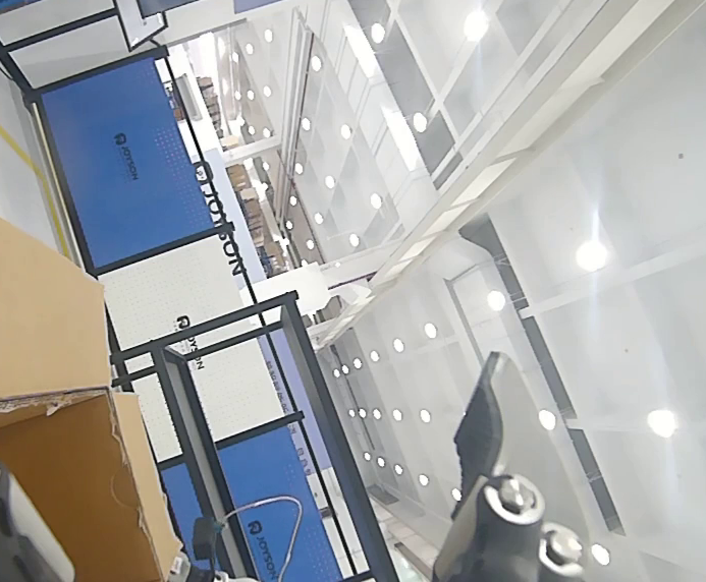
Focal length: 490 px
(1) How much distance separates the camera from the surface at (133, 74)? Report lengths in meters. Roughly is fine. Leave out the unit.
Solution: 3.6
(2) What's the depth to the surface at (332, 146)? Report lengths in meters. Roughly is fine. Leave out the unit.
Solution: 5.9
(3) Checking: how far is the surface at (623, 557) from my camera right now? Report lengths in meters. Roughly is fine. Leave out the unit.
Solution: 5.1
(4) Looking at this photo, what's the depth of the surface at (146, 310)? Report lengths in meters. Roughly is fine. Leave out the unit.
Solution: 3.2
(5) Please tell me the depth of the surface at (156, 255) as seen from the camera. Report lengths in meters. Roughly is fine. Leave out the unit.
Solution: 3.3
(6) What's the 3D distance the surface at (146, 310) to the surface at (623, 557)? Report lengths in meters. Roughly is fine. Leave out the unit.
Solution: 5.2
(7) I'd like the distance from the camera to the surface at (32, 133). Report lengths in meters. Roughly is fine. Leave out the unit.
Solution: 3.3
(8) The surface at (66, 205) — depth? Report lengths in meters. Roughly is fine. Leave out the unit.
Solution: 3.3
